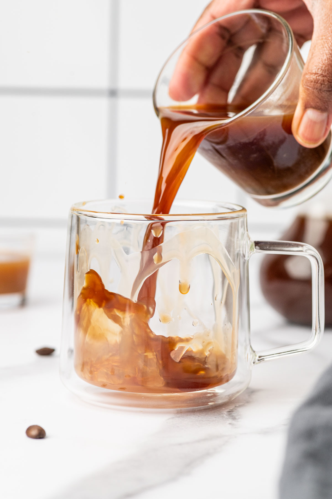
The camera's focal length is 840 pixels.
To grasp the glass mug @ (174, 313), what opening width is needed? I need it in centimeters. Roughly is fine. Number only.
11
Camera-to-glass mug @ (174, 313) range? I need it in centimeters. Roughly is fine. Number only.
36
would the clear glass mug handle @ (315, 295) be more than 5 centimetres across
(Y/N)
N.
